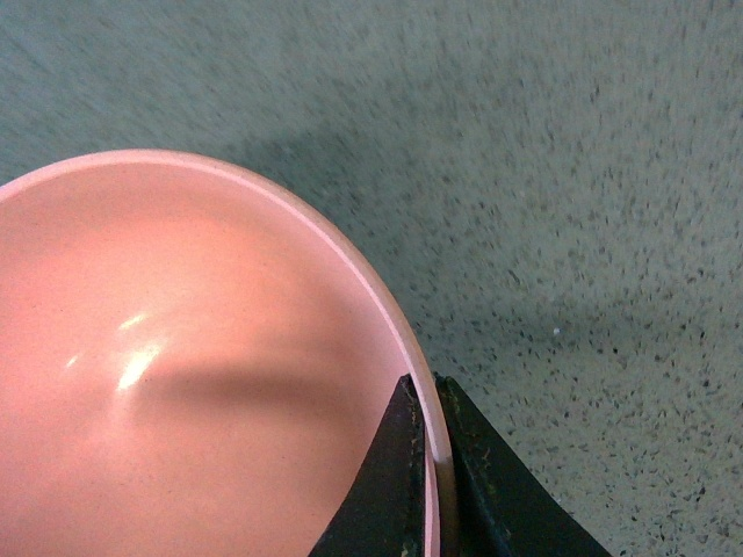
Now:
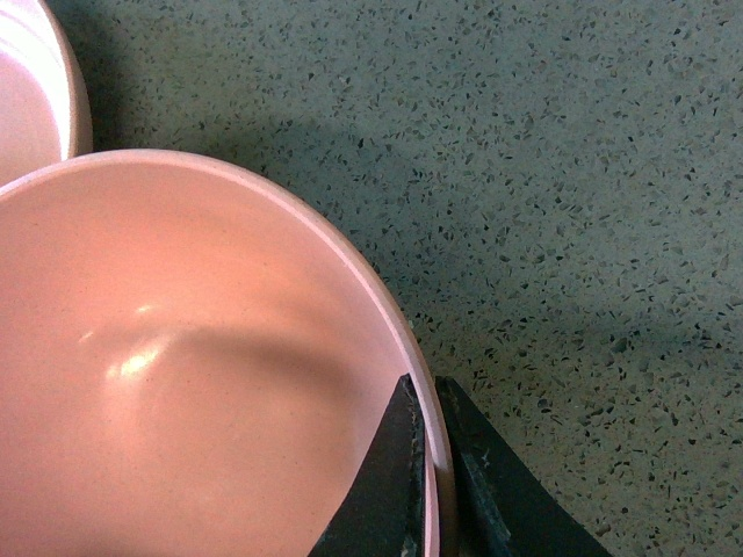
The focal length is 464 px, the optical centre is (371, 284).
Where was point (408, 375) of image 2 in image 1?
on the gripper
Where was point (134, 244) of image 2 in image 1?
moved
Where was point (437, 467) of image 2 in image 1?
moved
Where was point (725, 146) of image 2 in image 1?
hidden
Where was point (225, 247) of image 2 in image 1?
moved
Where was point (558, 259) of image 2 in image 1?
hidden
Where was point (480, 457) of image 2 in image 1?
on the gripper
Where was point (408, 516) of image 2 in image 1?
on the gripper
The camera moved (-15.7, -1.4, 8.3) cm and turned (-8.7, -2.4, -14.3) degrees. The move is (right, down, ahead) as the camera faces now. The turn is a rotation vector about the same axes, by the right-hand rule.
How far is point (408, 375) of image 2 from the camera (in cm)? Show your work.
In image 1: it moves with the camera, so can't triangulate
Depth by eye ≈ 8.6 cm
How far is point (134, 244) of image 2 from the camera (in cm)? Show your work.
In image 1: it moved, so can't triangulate
Depth by eye ≈ 12.0 cm
